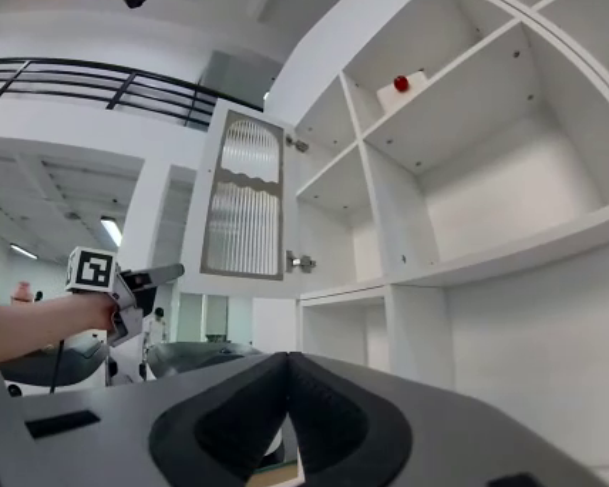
Question: Give the depth of the door seen at column 248, row 214 relative to the camera. (Unit: metres)
Answer: 0.56 m

Question: So how far away from us is the spot at pixel column 241, row 163 in this picture? (Unit: metres)
Answer: 0.60 m

Question: Between the door seen at column 248, row 214 and the spot at pixel column 101, row 182, how far is it? (Unit: metres)
Answer: 2.60 m

